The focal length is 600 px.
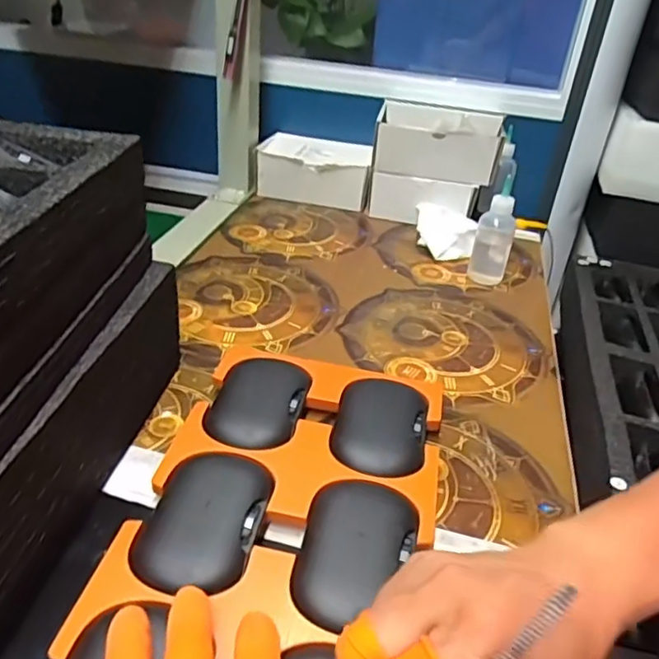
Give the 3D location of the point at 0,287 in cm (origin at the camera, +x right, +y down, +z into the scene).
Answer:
(-12.8, -1.6, 23.1)

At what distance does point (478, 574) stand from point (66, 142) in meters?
0.313

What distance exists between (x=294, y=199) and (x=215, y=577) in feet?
1.744

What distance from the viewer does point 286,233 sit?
648 millimetres

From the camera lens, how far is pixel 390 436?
1.191 feet

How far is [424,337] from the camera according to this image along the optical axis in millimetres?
497

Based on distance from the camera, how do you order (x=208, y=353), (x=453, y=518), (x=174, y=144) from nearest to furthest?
(x=453, y=518)
(x=208, y=353)
(x=174, y=144)

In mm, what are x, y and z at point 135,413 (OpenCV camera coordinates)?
(-120, 52, 368)

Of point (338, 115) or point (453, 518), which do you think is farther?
point (338, 115)

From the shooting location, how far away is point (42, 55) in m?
0.811

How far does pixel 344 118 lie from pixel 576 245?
1.147 feet

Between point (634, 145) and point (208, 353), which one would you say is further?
point (634, 145)

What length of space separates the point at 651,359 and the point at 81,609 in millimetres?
506

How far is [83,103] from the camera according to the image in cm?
84.5

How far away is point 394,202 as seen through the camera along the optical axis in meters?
0.681

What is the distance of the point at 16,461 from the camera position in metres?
0.247

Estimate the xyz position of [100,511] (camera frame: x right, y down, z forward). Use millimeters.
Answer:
(-125, 100, 325)

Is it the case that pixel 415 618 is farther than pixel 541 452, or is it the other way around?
pixel 541 452

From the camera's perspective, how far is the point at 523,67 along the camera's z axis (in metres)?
1.129

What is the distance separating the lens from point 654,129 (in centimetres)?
66.4

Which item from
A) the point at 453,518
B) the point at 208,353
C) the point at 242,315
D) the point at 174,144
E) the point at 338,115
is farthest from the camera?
the point at 174,144

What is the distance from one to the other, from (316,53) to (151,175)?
29.1 centimetres

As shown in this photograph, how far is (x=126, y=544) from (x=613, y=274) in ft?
2.085
